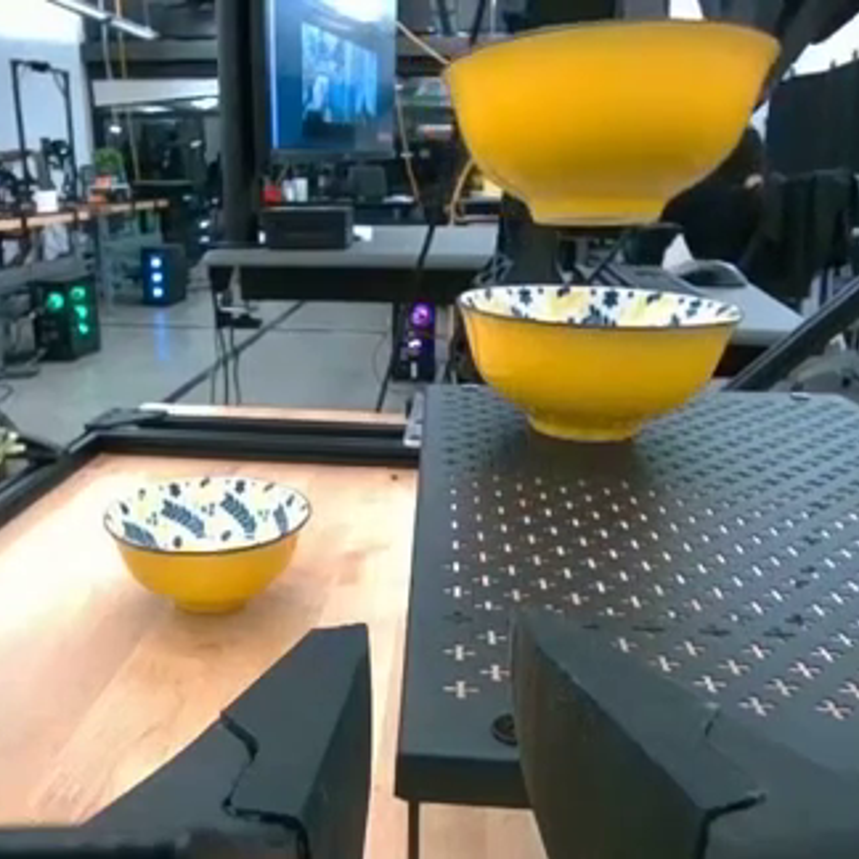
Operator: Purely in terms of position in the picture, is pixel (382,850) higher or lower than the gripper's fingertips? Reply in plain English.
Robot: In the picture, pixel (382,850) appears lower than the gripper's fingertips.
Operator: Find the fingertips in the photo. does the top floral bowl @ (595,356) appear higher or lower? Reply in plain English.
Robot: In the photo, the top floral bowl @ (595,356) appears higher than the fingertips.
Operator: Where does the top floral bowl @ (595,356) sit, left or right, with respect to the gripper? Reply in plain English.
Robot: Looks like right.
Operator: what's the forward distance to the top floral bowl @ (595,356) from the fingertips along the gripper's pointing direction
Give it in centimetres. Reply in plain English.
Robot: Roughly 25.7cm.
